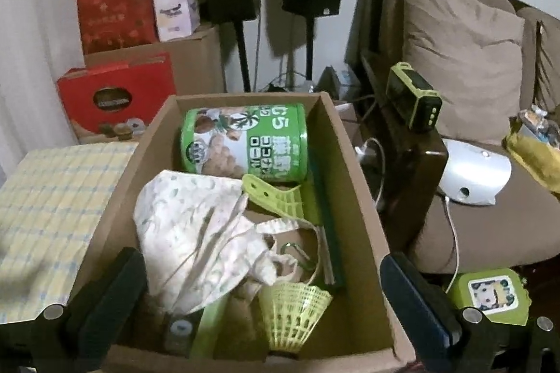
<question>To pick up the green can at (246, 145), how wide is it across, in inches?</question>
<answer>My estimate is 3.1 in.</answer>
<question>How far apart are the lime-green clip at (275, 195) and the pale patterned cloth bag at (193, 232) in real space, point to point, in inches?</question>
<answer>Looks like 5.2 in.</answer>
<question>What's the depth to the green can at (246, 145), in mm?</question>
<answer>Looks like 334 mm.</answer>
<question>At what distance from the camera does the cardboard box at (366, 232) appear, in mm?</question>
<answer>Depth: 220 mm.</answer>
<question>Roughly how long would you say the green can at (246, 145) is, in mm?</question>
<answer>close to 147 mm</answer>
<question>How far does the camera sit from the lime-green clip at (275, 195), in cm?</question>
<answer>The camera is 36.3 cm from the lime-green clip at (275, 195).</answer>
